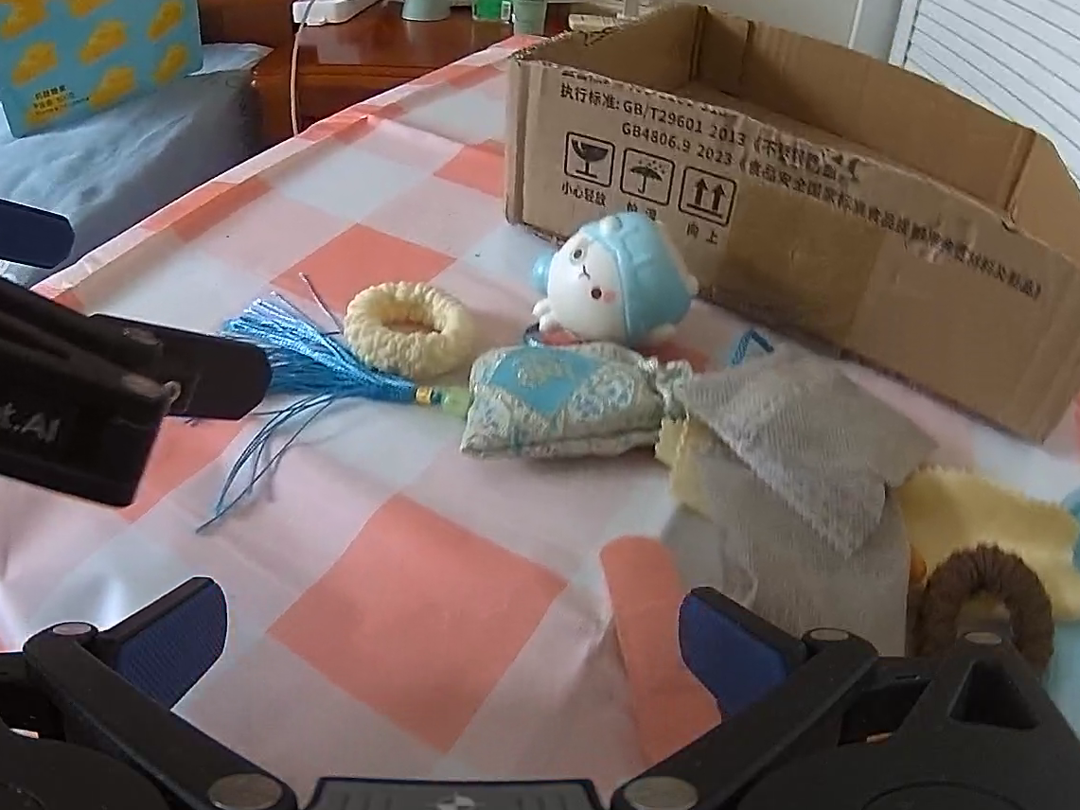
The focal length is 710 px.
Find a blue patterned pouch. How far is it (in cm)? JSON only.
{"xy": [597, 397], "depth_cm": 20.1}
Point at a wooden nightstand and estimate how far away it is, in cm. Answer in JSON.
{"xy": [376, 52], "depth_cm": 66.5}
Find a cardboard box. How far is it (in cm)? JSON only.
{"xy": [834, 197], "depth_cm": 20.9}
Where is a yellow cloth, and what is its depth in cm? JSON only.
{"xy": [954, 509], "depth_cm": 17.1}
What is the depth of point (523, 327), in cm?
25.7
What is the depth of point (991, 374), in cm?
20.7
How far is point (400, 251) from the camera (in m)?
0.293
